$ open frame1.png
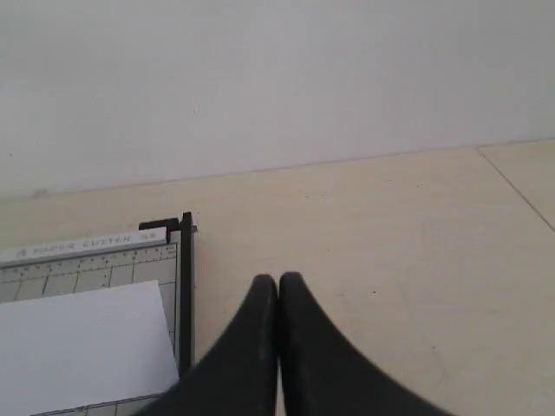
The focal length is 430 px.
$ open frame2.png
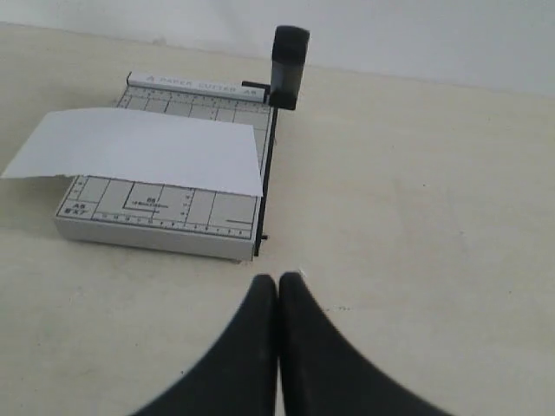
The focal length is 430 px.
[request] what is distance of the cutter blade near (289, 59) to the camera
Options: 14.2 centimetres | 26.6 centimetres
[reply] 26.6 centimetres
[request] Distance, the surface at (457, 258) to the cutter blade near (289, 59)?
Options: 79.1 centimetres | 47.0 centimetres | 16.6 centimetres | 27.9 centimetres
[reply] 27.9 centimetres
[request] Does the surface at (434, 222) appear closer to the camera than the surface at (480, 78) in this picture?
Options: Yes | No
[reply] Yes
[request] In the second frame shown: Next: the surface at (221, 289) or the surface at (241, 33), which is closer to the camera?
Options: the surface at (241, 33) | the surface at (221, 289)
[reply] the surface at (221, 289)
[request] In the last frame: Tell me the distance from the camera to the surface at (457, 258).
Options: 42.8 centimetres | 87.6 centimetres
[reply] 42.8 centimetres
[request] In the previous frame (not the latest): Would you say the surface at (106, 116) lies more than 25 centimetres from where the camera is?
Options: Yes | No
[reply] Yes
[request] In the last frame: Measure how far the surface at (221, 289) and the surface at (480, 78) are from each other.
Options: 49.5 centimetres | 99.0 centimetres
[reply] 49.5 centimetres
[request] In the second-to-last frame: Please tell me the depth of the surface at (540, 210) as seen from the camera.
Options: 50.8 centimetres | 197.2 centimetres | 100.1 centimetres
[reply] 50.8 centimetres
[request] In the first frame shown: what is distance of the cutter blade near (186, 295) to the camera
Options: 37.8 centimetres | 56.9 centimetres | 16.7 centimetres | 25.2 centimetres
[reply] 37.8 centimetres
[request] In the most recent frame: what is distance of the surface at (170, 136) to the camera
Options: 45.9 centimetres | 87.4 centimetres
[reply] 45.9 centimetres
